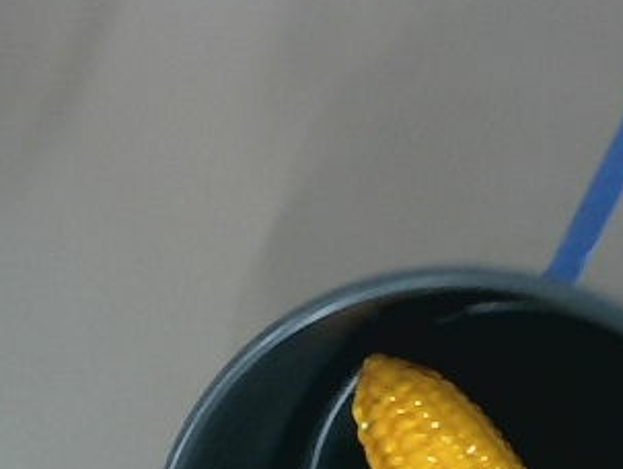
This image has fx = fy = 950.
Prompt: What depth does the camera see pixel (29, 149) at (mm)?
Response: approximately 399 mm

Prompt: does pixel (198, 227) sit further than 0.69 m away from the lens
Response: no

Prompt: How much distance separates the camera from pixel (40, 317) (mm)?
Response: approximately 392 mm

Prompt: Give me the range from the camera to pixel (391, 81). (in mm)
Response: approximately 339 mm

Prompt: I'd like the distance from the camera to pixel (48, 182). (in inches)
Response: approximately 15.5 in

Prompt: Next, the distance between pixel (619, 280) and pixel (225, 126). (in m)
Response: approximately 0.156 m

